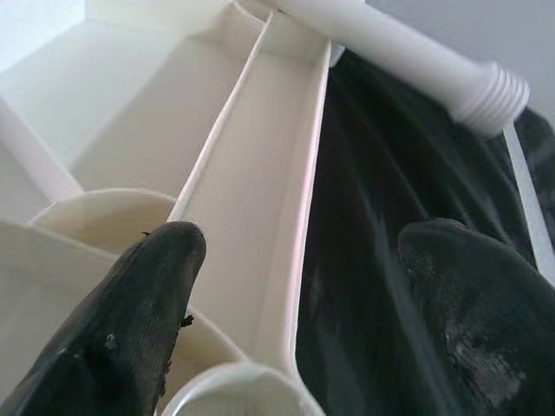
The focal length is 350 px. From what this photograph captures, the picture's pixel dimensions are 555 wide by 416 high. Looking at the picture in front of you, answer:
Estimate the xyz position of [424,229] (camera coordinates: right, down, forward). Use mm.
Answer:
(38, 7, 91)

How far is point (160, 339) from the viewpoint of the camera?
67 mm

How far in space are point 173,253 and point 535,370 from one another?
0.237 feet

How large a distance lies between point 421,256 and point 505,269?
0.073ft

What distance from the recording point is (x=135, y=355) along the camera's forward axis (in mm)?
61

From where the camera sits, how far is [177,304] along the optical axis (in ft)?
0.250

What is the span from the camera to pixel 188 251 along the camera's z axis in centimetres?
8.7

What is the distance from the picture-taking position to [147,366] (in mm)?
63

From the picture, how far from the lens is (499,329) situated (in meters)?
0.063

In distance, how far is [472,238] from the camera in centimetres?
8.0

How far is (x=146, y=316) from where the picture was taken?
0.065m

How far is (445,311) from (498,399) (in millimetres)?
19

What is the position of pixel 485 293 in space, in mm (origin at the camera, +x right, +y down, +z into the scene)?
(40, 18, 68)

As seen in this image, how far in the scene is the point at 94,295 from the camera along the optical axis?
2.52 inches

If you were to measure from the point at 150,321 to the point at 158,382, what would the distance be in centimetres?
1.3

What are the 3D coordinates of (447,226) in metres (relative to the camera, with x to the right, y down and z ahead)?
(0.042, 0.006, 0.087)

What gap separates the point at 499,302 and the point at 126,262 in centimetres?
7.4
